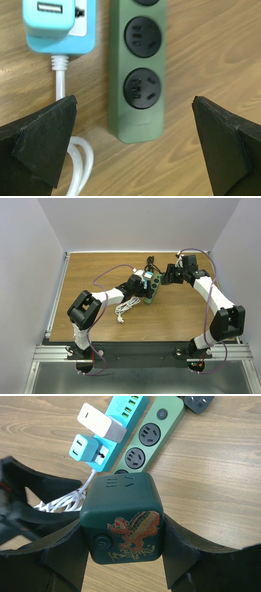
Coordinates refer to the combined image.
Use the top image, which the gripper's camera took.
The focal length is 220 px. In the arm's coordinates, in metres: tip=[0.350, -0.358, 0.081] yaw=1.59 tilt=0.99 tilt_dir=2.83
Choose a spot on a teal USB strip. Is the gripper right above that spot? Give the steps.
Teal USB strip: at (88, 30)
Where the gripper would land: (118, 97)
Gap right in the picture ≈ -0.026 m
Gap up in the picture ≈ 0.053 m
Picture right, in the arm's axes = (cos(yaw), sin(yaw)) = (cos(1.59), sin(1.59)) = (-0.019, 1.000)
Picture up, in the arm's axes = (-sin(yaw), cos(yaw)) = (-1.000, -0.019)
Move = gap right * picture right + gap up * picture up = -0.026 * (-0.019, 1.000) + 0.053 * (-1.000, -0.019) = (-0.053, -0.027) m
Goal = tip + move = (0.350, -0.358) + (-0.053, -0.027) = (0.297, -0.385) m
Length of the move = sqrt((-0.053)^2 + (-0.027)^2) = 0.059 m
Lined up (within 0.02 m)? 0.059 >= 0.02, so no
